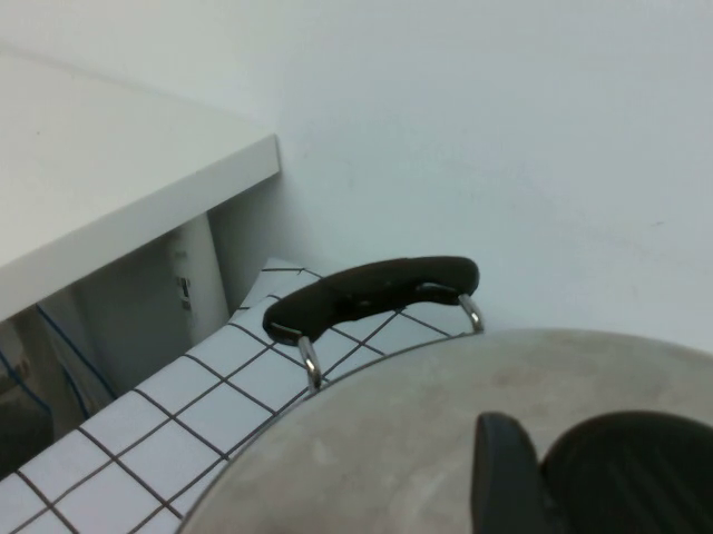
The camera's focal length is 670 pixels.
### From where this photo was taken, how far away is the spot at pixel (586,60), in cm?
I'd estimate 34.3 centimeters.

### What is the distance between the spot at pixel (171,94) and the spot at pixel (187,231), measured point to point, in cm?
13.9 centimeters

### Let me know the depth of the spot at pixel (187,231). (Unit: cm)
About 53.0 centimeters.

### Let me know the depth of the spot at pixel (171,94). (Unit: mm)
Somewhere near 587 millimeters.

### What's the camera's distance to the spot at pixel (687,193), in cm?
The camera is 34.0 centimeters from the spot at pixel (687,193).

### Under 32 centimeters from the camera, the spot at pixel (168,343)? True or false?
false

